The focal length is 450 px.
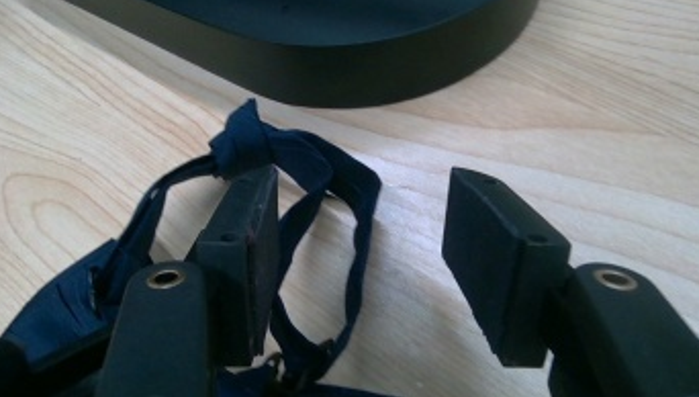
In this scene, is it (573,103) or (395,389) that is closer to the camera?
(395,389)

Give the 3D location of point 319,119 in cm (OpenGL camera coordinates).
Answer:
(-1.1, 2.8, -15.9)

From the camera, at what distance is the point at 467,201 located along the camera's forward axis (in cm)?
9.1

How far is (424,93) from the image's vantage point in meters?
0.16

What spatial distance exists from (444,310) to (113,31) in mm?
192

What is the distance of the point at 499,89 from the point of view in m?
0.16

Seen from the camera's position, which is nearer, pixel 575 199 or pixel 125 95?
pixel 575 199

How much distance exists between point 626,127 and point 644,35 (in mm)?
43

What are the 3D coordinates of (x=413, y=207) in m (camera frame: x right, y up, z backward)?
(0.019, -0.003, -0.137)

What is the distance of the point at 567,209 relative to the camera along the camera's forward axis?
0.13 m

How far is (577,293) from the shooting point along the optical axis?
0.07 metres

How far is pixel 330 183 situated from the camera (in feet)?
0.44

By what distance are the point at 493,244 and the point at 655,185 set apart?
8.2 cm

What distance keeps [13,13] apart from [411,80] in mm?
219

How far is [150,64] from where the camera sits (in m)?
0.19

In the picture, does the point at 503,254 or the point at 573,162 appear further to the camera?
the point at 573,162

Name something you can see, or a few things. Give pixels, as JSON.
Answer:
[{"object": "dark navy bow tie", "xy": [303, 174]}]

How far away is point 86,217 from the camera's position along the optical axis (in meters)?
0.15
